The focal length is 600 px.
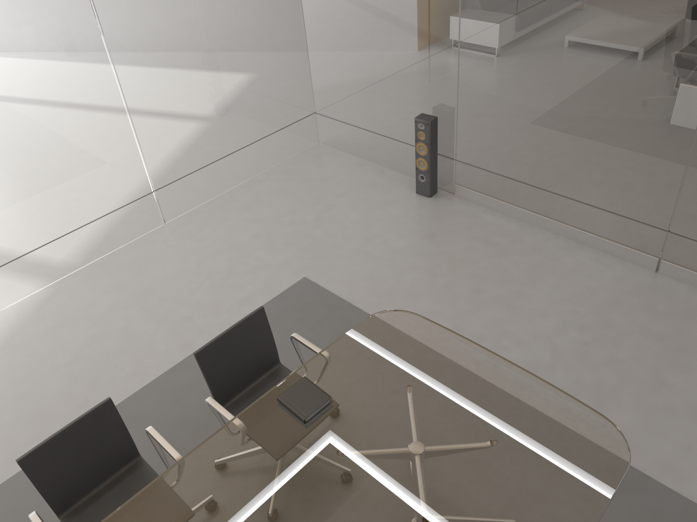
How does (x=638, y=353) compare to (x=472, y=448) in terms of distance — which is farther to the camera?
(x=638, y=353)

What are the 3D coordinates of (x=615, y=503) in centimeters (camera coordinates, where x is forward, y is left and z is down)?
(289, -128, 117)

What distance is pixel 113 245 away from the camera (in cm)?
494

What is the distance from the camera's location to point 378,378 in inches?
106

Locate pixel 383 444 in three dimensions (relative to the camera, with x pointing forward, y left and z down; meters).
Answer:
(2.42, -0.14, 0.74)

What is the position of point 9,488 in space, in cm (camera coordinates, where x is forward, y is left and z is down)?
(325, 182, 122)

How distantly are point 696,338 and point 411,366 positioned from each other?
6.78ft

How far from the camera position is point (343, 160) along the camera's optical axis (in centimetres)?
588

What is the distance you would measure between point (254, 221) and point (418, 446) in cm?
314

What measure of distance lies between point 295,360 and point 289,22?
318 centimetres

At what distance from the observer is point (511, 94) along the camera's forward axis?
14.1 ft

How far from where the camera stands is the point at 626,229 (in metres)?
4.19

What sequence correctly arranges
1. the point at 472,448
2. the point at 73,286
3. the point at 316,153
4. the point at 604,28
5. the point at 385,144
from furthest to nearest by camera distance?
the point at 316,153 > the point at 385,144 > the point at 73,286 > the point at 604,28 > the point at 472,448

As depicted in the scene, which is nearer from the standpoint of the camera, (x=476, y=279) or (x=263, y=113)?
(x=476, y=279)

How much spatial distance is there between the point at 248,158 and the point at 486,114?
2.25m

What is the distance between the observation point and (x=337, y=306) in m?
4.19

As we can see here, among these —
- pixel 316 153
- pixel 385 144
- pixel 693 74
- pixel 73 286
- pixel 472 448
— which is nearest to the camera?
pixel 472 448

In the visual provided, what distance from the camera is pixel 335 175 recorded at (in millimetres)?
5660

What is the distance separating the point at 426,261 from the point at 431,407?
6.78ft

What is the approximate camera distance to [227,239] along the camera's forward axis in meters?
4.96

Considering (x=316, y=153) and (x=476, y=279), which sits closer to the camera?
(x=476, y=279)

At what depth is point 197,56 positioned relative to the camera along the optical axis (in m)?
4.84

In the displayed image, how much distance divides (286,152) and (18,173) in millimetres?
2466
